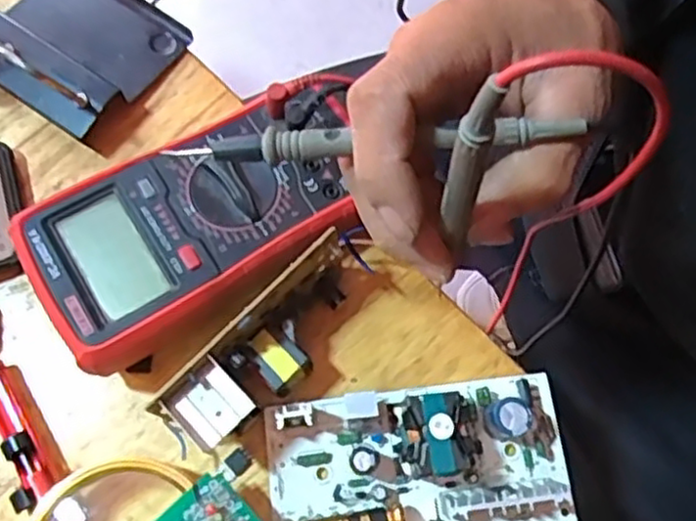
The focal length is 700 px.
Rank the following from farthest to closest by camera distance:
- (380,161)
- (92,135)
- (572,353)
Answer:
(572,353), (92,135), (380,161)

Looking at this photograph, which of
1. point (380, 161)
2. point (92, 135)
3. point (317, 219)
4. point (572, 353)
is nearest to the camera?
point (380, 161)

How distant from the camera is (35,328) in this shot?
1.255 ft

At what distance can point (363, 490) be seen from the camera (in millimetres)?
358

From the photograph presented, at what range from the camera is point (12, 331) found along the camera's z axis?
1.248 feet

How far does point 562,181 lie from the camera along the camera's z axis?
0.24m

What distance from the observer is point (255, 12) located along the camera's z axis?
3.481 feet

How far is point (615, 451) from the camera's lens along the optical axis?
45.6 centimetres

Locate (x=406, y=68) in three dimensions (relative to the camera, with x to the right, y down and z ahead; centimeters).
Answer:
(1.9, -6.2, 22.1)

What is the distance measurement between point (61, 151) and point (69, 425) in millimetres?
158

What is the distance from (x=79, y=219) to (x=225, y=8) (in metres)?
0.80

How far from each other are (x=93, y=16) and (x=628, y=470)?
44.2 cm

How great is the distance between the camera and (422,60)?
0.22 meters

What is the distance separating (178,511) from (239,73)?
0.83 m

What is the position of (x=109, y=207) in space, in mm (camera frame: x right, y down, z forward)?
(-121, -28, 353)

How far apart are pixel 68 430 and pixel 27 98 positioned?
0.19 m

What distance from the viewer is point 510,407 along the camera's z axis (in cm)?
33.9

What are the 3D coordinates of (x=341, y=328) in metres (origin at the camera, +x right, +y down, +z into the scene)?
(-0.004, 0.036, 0.385)

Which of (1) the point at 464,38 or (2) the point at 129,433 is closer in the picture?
(1) the point at 464,38

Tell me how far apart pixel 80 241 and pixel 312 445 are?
15.5 cm

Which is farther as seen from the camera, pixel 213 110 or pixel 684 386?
pixel 684 386

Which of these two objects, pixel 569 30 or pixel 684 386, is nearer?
pixel 569 30

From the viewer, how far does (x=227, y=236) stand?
35.3cm
